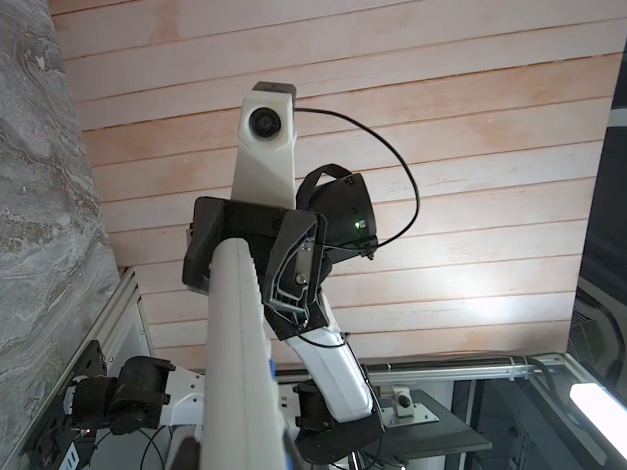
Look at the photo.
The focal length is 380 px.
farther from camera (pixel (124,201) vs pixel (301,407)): pixel (124,201)
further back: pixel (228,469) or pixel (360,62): pixel (360,62)
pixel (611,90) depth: 0.772 m
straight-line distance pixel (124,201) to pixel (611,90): 0.896 m
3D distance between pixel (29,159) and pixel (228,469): 0.539 m
